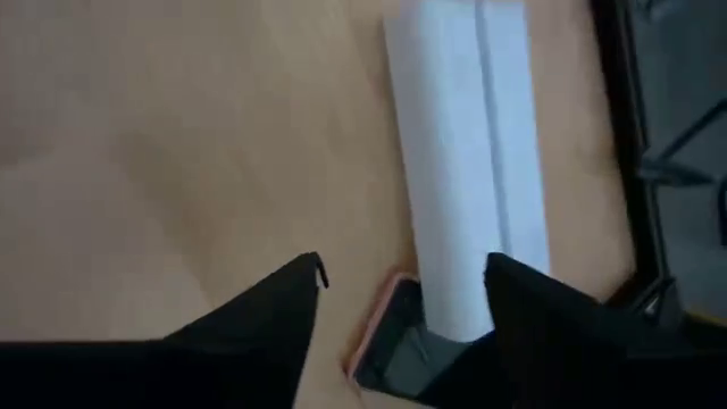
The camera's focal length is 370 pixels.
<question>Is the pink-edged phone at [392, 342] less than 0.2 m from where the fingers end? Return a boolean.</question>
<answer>True</answer>
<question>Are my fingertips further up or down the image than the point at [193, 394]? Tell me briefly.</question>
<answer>In the image, the fingertips appear further up.</answer>
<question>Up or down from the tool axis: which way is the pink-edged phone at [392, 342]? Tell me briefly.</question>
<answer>You'd move down.</answer>
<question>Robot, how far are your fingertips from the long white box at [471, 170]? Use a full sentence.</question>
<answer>The long white box at [471, 170] is located 0.116 m from the end effector's fingertips.</answer>
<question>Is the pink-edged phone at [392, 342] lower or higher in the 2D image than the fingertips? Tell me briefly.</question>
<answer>The pink-edged phone at [392, 342] is lower in the 2D image.</answer>
